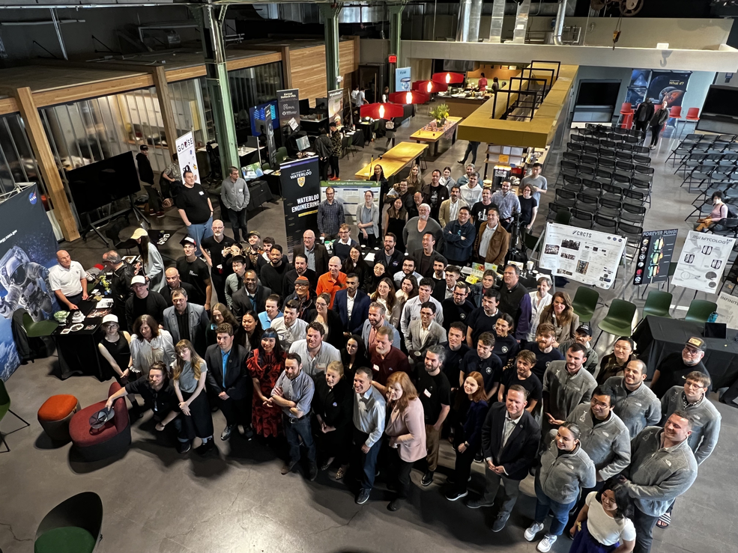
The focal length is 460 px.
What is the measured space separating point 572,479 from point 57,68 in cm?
1214

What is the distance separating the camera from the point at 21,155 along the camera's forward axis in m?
8.33

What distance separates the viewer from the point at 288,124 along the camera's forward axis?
482 inches

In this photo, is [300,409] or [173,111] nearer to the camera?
[300,409]

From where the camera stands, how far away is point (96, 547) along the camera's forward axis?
151 inches

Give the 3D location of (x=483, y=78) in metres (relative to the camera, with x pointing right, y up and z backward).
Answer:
(4.73, 8.16, -19.12)

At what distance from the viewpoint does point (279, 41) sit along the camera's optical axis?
53.1 feet

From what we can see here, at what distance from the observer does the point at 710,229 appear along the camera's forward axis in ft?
26.5

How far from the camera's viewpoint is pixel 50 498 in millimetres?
4277

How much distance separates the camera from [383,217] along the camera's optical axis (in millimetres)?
7805

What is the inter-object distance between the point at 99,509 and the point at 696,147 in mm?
16158

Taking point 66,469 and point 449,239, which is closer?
point 66,469

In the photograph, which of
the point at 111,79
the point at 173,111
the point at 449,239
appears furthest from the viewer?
the point at 173,111

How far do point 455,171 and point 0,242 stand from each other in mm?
10682

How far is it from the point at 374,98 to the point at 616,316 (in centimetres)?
1520

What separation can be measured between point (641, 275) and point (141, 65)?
1062 cm

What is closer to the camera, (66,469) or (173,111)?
(66,469)

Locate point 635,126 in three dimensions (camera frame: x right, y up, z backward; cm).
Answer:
(918, 518, -1595)

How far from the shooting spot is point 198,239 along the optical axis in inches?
305

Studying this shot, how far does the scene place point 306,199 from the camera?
7.71 m

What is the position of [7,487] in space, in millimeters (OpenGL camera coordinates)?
(-3411, -1995, -4379)

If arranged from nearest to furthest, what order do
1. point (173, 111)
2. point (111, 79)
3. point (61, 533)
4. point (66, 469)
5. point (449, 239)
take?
point (61, 533) < point (66, 469) < point (449, 239) < point (111, 79) < point (173, 111)

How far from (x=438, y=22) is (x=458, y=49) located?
4.28 meters
